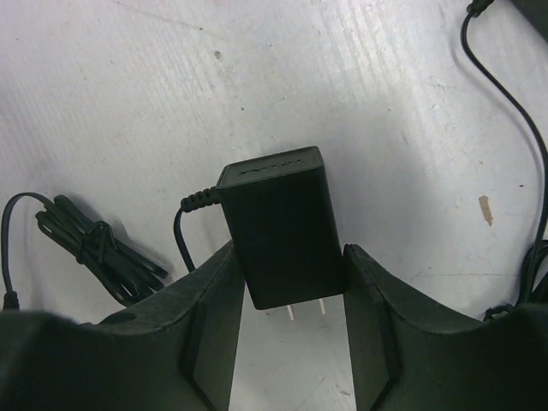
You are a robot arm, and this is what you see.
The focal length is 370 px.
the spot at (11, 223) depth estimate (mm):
189
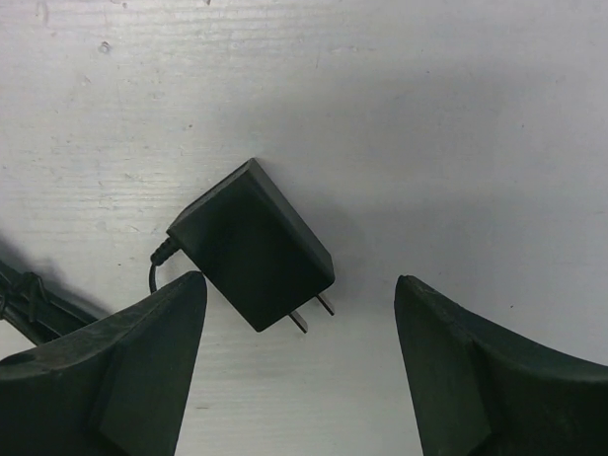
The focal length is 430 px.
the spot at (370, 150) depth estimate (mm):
156
